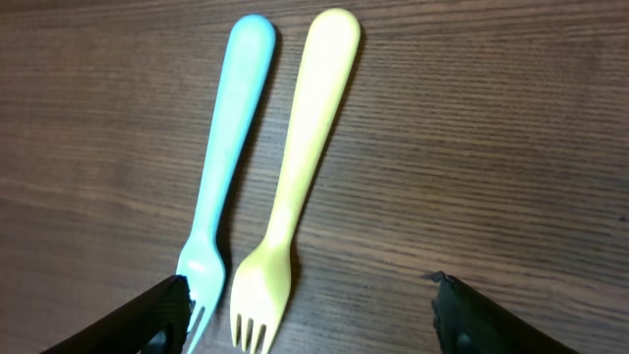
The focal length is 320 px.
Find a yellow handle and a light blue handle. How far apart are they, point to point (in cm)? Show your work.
Yellow handle: at (332, 38), depth ≈ 13.0 cm
Light blue handle: at (252, 37), depth ≈ 13.9 cm
Gap across the image ≈ 3.5 cm
Depth gap = 13.9 - 13.0 = 0.9 cm
Total distance = √(gap across the image² + depth gap²) = √(3.5² + 0.9²) = 3.6 cm
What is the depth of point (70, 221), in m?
0.178
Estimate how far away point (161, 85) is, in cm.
16.1
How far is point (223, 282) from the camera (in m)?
0.149
